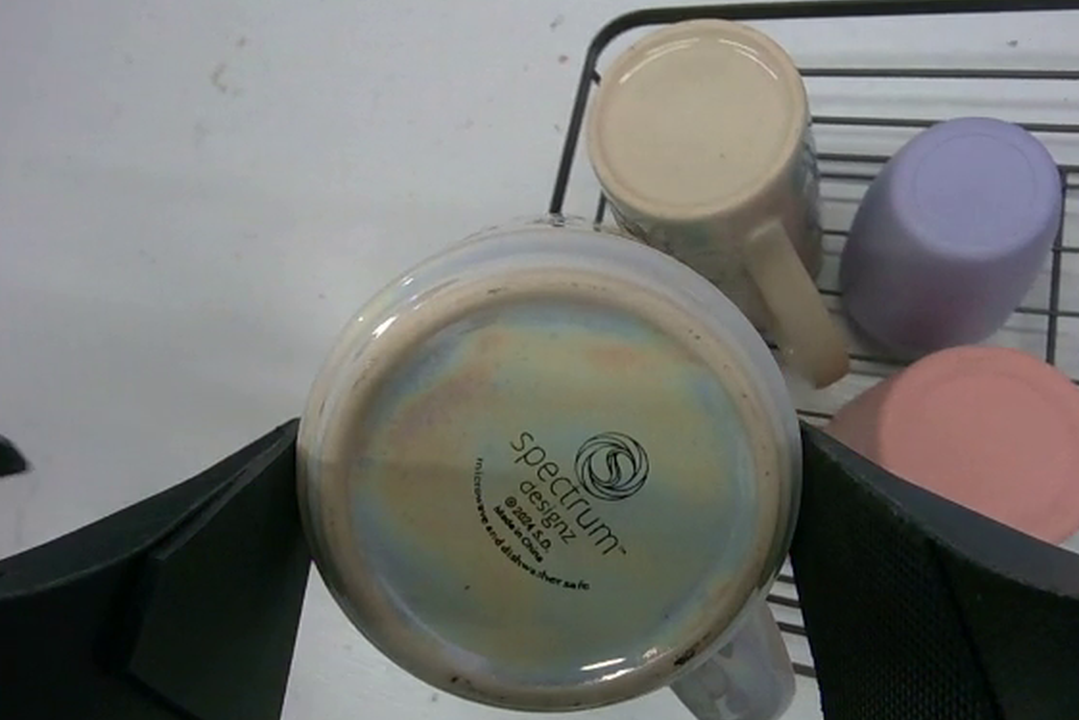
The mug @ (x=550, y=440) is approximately 8 cm in width.
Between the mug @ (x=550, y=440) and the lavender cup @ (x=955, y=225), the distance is 20 cm.
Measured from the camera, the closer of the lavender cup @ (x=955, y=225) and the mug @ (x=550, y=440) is the mug.
